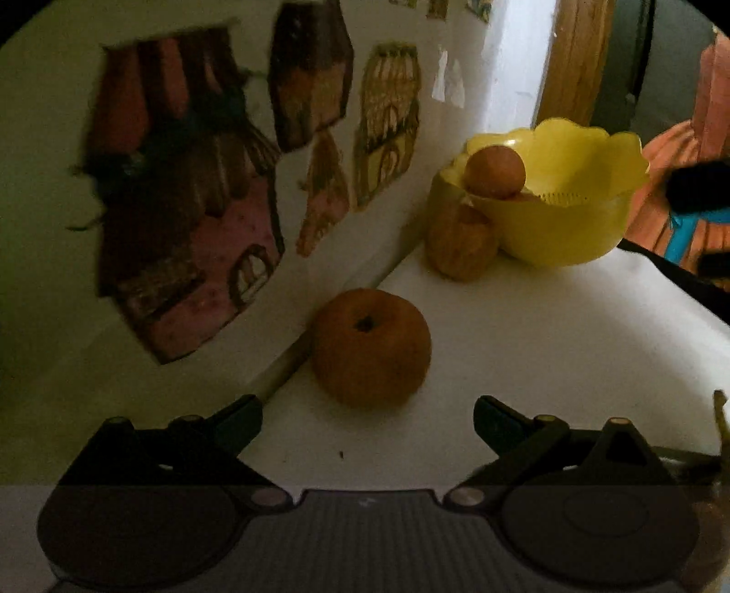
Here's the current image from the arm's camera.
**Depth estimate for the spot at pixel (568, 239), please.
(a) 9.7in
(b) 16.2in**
(a)

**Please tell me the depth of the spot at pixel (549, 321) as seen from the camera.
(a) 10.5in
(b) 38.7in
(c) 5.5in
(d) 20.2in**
(a)

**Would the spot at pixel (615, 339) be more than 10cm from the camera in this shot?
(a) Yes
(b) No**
(a)

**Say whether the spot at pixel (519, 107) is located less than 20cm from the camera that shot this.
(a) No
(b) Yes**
(a)

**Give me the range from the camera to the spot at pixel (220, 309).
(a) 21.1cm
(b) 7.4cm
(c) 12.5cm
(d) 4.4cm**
(c)

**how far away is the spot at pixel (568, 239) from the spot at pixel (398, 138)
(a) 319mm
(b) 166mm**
(b)

